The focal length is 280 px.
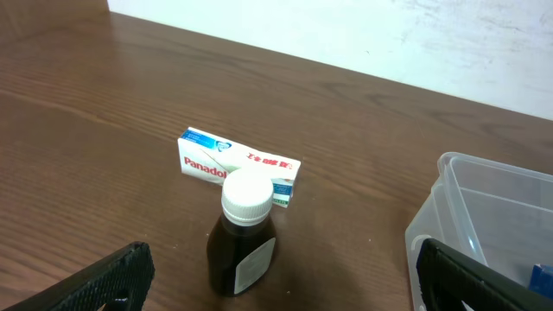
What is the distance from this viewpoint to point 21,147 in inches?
12.18

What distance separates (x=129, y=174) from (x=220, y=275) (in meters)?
0.170

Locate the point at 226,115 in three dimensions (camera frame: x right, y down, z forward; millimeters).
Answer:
(-76, -59, 406)

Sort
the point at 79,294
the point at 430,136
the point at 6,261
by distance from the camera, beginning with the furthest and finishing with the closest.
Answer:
1. the point at 430,136
2. the point at 6,261
3. the point at 79,294

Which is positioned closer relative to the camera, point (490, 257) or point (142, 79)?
point (490, 257)

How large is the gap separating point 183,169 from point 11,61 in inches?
14.71

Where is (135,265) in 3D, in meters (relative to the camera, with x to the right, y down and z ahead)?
(-0.047, 0.036, 0.090)

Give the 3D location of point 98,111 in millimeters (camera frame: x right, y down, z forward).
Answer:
(-242, -59, 372)

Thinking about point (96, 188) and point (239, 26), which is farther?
point (239, 26)

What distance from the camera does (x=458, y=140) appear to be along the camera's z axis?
1.458ft

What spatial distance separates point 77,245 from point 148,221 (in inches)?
2.26

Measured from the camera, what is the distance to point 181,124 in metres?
0.376

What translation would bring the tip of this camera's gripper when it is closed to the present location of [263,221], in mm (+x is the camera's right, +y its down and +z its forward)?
(-9, 6, 77)

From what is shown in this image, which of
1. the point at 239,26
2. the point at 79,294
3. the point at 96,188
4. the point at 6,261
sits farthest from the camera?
the point at 239,26

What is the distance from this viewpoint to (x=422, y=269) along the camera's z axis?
0.278ft

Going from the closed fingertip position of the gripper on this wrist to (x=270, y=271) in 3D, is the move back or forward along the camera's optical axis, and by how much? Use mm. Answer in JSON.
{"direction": "forward", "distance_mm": 150}

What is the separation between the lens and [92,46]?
508 millimetres

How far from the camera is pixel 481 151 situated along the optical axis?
16.97 inches

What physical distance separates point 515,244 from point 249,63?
47.8cm

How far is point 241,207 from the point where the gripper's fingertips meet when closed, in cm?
6.4

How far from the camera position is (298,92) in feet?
1.599

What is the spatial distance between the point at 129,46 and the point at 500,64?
2.265 ft

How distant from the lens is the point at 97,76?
435mm

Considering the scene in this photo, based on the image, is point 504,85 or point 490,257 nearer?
point 490,257

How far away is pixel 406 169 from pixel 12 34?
26.58 inches

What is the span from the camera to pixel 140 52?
20.26 inches

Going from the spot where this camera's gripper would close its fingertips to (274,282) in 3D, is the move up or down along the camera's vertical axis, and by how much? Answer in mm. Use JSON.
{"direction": "down", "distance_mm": 74}
